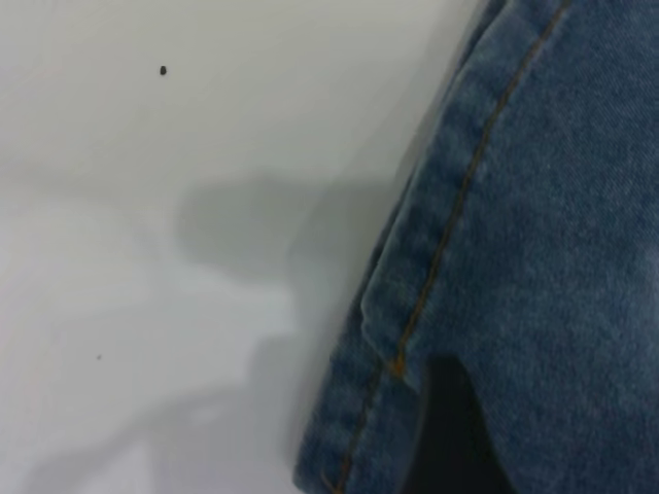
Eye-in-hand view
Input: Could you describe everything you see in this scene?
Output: A piece of blue denim with orange-brown stitching along its edge covers the right side of the view, resting on a plain white surface. Soft grey shadows fall across the white area, which also has a couple of small dark specks. A blurry dark shape, probably part of the gripper, pokes in at the bottom.
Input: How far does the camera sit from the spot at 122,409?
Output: 0.167 m
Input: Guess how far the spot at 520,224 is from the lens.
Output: 0.167 m
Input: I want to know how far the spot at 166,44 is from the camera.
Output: 0.180 m
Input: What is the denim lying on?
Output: A white surface
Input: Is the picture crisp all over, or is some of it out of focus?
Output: The image is a little soft overall, and the dark shape at the bottom edge is clearly blurred.
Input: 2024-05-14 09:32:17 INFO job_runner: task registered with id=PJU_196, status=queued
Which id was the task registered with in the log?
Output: PJU_196
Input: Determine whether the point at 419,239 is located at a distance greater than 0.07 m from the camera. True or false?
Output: true
